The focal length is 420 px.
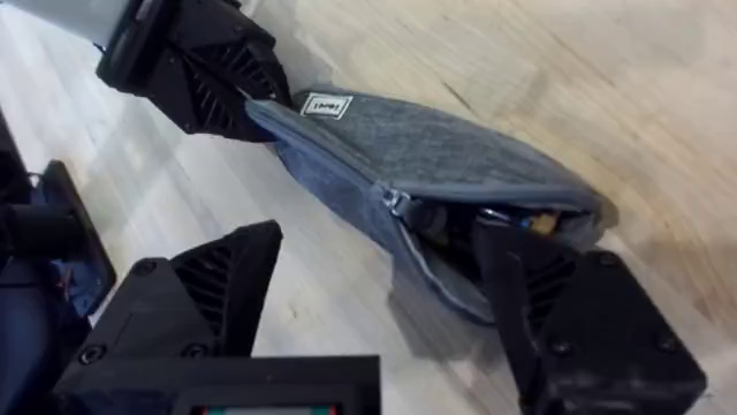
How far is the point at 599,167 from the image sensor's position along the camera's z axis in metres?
0.247

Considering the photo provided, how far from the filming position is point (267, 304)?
1.178 ft

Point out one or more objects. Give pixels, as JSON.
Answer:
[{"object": "pens", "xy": [536, 221]}]

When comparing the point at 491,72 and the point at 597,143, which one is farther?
the point at 491,72

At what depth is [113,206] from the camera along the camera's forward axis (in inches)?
18.71

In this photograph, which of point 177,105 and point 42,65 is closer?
point 177,105

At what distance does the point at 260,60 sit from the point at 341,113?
6.5 centimetres

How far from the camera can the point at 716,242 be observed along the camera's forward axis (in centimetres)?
21.9

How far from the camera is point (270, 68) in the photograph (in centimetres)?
28.7

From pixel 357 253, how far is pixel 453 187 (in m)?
0.126

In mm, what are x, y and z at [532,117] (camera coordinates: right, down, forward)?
(101, -54, 267)

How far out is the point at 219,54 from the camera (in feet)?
0.939

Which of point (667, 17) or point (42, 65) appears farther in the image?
point (42, 65)

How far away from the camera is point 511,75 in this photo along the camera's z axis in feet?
0.902

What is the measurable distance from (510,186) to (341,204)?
0.107 metres

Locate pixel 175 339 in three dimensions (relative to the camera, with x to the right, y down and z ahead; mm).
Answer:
(-54, 37, 114)

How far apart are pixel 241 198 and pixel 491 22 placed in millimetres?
252

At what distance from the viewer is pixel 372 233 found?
258mm
